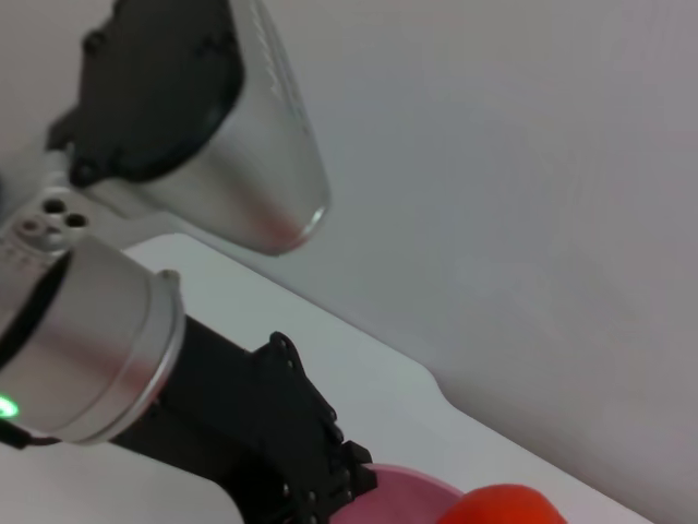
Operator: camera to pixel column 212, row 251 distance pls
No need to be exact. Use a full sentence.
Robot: The estimated depth of pixel column 212, row 251 from the camera is 749 millimetres.
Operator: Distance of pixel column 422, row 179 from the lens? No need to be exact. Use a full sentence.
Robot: By my estimate, pixel column 422, row 179 is 483 millimetres from the camera.
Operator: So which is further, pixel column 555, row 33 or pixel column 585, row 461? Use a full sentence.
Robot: From the camera's viewpoint, the farther of pixel column 555, row 33 and pixel column 585, row 461 is pixel column 585, row 461.
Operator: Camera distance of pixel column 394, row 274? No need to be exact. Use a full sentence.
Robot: The range from the camera to pixel column 394, row 274 is 543 millimetres.
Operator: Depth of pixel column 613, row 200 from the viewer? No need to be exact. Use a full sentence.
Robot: The distance from the camera to pixel column 613, row 200 is 389 millimetres.
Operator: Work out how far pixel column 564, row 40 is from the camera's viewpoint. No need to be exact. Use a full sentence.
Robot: Pixel column 564, row 40 has a depth from the camera of 372 millimetres.
